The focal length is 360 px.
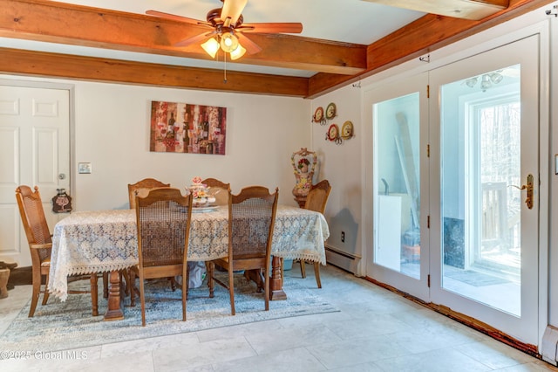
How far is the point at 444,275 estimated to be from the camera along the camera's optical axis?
2.98m

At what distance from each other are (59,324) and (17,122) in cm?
257

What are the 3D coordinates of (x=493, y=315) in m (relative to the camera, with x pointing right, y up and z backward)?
(1.50, -0.91, -2.55)

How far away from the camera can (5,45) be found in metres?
3.79

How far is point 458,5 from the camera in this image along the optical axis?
2338mm

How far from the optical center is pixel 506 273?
8.30ft

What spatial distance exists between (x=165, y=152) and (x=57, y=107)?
4.21 feet

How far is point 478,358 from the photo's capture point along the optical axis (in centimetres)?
225

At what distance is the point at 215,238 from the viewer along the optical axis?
2.96 metres

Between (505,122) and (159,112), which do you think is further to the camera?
(159,112)

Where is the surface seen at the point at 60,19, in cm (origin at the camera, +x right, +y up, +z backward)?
(-170, 129, -282)

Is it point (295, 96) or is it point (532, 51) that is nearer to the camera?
point (532, 51)

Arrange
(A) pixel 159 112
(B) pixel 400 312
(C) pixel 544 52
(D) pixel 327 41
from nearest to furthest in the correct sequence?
(C) pixel 544 52 → (B) pixel 400 312 → (D) pixel 327 41 → (A) pixel 159 112

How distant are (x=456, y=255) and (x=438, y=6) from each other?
1.84m

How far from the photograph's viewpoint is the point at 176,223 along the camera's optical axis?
271 centimetres

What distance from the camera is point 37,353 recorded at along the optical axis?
231 cm

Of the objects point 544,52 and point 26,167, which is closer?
point 544,52

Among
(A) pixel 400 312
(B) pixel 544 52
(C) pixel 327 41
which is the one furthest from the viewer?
(C) pixel 327 41

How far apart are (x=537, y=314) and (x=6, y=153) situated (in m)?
5.14

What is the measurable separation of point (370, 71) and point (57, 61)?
3.46 metres

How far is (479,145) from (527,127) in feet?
1.38

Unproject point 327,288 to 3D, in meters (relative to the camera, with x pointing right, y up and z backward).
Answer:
(0.49, -1.03, -3.66)

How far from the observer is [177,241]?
276cm
